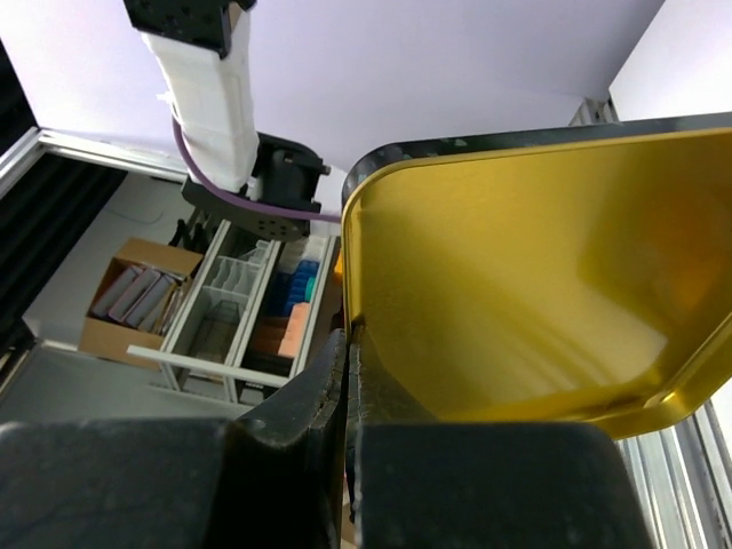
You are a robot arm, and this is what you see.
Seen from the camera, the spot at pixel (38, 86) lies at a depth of 29.5 inches.
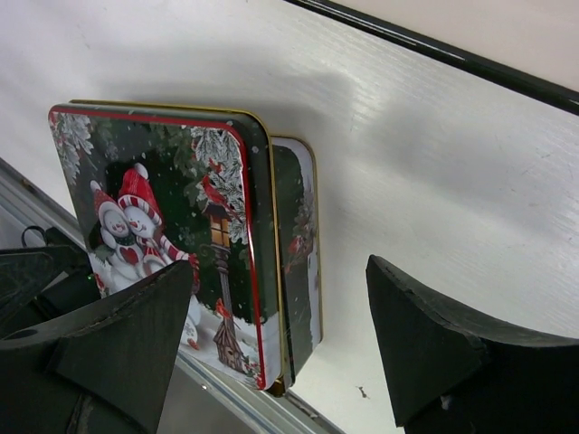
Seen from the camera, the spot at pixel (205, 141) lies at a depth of 6.3 inches.
